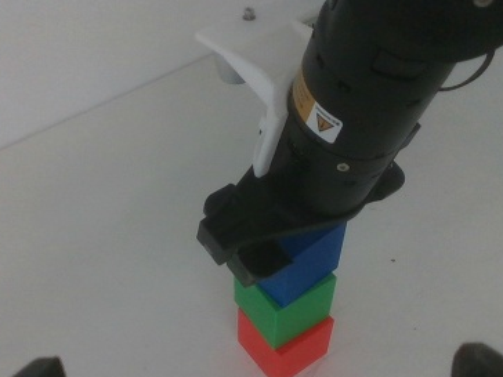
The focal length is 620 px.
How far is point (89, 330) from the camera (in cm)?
51.7
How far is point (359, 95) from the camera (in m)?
0.233
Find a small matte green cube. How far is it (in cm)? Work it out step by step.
Pixel: (279, 322)
Endpoints: (247, 315), (329, 309)
Size in pixels = √((329 - 247)² + (315 - 309)²) = 82 px
Real size ≈ 5.7 cm
Distance from the camera = focal length · real size / size in pixels = 620 · 5.7 / 82 = 43.1 cm
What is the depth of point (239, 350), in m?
0.501
